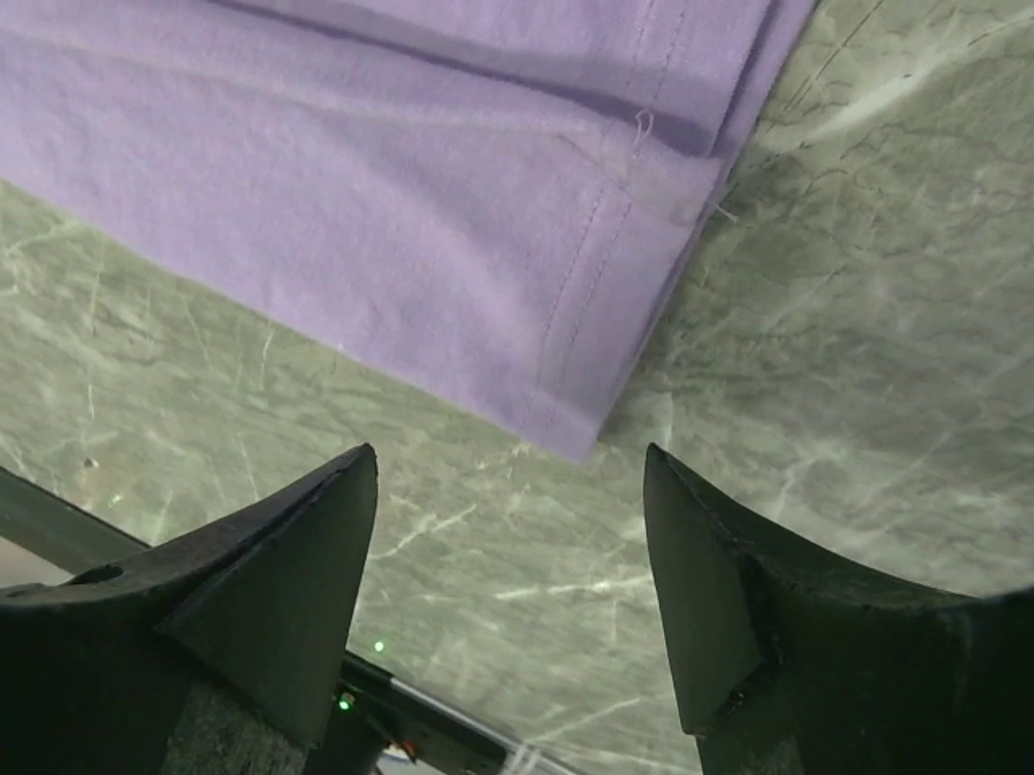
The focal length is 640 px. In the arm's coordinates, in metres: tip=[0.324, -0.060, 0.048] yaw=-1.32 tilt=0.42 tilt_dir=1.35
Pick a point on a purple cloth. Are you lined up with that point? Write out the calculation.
Purple cloth: pixel (458, 189)
Going straight down, the gripper lands at: (556, 378)
Error right in the image ≈ -0.028 m
Error up in the image ≈ 0.048 m
Image right, in the arm's axes = (cos(yaw), sin(yaw)) = (cos(-1.32), sin(-1.32)) = (0.248, -0.969)
Image up, in the arm's axes = (-sin(yaw), cos(yaw)) = (0.969, 0.248)
Move = error right · image right + error up · image up = -0.028 · (0.248, -0.969) + 0.048 · (0.969, 0.248) = (0.040, 0.039) m
Goal = tip + move = (0.324, -0.060) + (0.040, 0.039) = (0.364, -0.021) m
Distance to move = √(0.040² + 0.039²) = 0.056 m
Lined up (within 0.02 m)? 0.056 ≥ 0.02, so no
